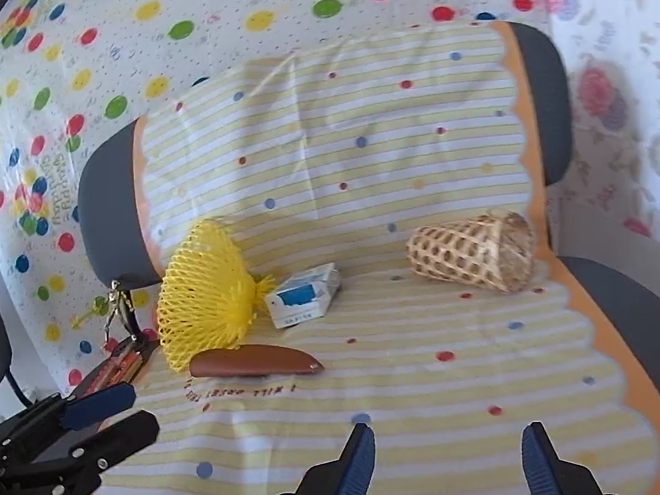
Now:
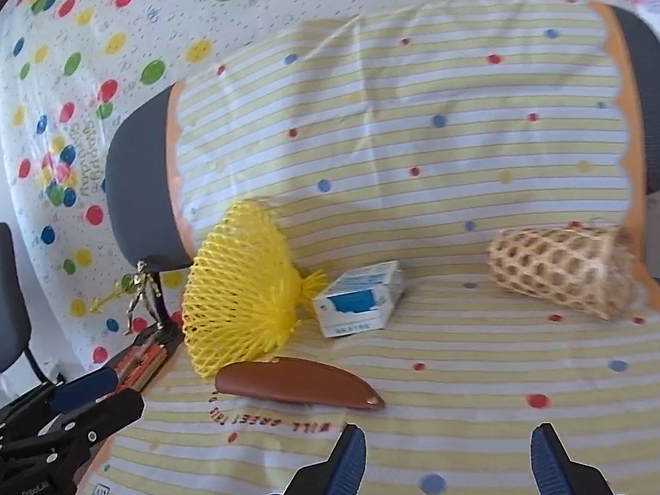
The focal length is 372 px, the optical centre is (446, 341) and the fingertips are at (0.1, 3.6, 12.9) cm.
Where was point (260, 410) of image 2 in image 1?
[227, 385]
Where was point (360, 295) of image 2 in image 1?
[303, 290]
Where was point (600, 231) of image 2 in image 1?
[494, 218]
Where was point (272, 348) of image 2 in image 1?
[234, 339]
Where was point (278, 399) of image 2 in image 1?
[241, 373]
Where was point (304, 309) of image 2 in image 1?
[258, 309]
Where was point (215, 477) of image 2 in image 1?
[192, 437]
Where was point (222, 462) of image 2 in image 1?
[198, 425]
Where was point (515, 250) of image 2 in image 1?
[428, 243]
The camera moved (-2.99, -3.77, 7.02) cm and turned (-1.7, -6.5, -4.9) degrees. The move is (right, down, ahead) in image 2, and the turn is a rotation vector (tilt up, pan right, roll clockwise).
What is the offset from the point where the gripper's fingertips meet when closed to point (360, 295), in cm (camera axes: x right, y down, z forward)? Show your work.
In image 1: (303, 290)
Lens distortion: too large to triangulate
Estimated depth ≈ 32.8 cm
Right of the camera = (x − centre x) × depth / focal length = (360 − 446) × 32.8 / 372 = -7.6 cm
Down from the camera = (y − centre y) × depth / focal length = (295 − 341) × 32.8 / 372 = -4.1 cm
Offset = (right, down, depth) − fingertips = (-7.6, -4.1, 32.8) − (0.1, 3.6, 12.9) = (-7.7, -7.7, 19.9) cm
If I closed now, would that point be between the fingertips? no
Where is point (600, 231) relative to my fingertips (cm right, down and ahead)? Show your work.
In image 1: (494, 218)
Lens distortion: too large to triangulate
Estimated depth ≈ 29.0 cm
Right of the camera ≈ 13.2 cm
Down from the camera ≈ -9.5 cm
Offset = (right, down, depth) − fingertips = (13.2, -9.5, 29.0) − (0.1, 3.6, 12.9) = (13.1, -13.1, 16.1) cm
If I closed now, would that point be between the fingertips? no
